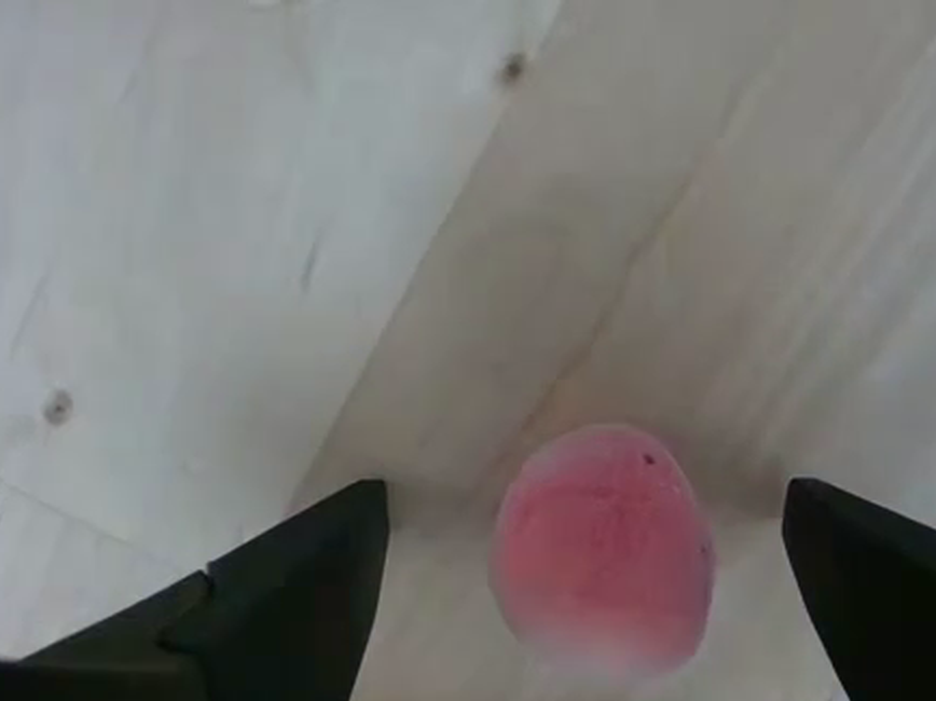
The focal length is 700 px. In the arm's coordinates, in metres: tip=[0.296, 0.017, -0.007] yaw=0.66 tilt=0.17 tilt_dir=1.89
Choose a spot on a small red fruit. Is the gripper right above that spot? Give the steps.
Small red fruit: at (602, 546)
Going straight down, the gripper lands at: (592, 516)
Error right in the picture ≈ -0.002 m
Error up in the picture ≈ 0.004 m
Picture right, in the arm's axes = (cos(yaw), sin(yaw)) = (cos(0.66), sin(0.66)) = (0.790, 0.613)
Picture up, in the arm's axes = (-sin(yaw), cos(yaw)) = (-0.613, 0.790)
Move = error right × picture right + error up × picture up = -0.002 × (0.790, 0.613) + 0.004 × (-0.613, 0.790) = (-0.004, 0.002) m
Target = tip + move = (0.296, 0.017) + (-0.004, 0.002) = (0.292, 0.019) m
Length of the move = √((-0.004)² + 0.002²) = 0.004 m
Lined up (within 0.02 m)? 0.004 < 0.02, so yes
